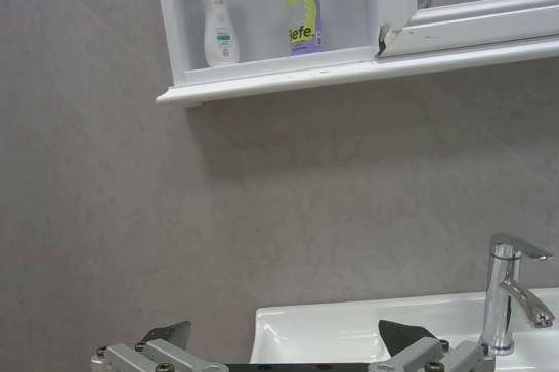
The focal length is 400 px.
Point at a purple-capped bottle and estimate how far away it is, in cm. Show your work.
Pixel: (305, 39)
Edge pixels: (289, 20), (321, 18)
Size in the image = √((321 - 289)² + (20 - 18)²) = 32 px
Real size ≈ 4.2 cm
Depth = focal length × real size / size in the image = 400 × 4.2 / 32 = 52.5 cm
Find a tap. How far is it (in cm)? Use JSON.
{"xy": [505, 291], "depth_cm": 59.3}
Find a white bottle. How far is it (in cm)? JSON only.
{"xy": [220, 47], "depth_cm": 55.6}
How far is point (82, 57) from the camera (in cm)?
65.3
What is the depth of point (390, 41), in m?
0.500
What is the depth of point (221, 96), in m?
0.518
